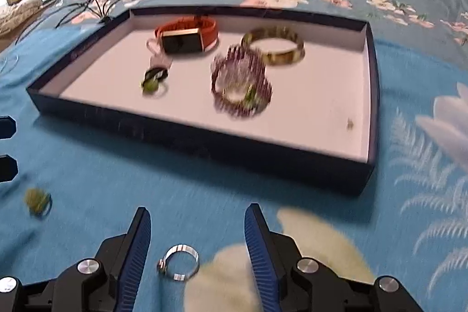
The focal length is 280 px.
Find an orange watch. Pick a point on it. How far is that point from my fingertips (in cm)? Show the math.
Where the fingertips would meet: at (198, 223), depth ≈ 12.9 cm
Orange watch: at (188, 34), depth ≈ 26.0 cm
Forward = object depth − fingertip depth = 26.0 − 12.9 = 13.1 cm
Right of the fingertips ≈ -0.9 cm
Down from the fingertips ≈ -14.6 cm
Straight-line distance = √(forward² + right² + down²) = √(13.1² + (-0.9)² + (-14.6)²) = 19.6 cm
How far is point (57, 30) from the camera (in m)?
0.451
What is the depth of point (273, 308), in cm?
7.0
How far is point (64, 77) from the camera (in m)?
0.280
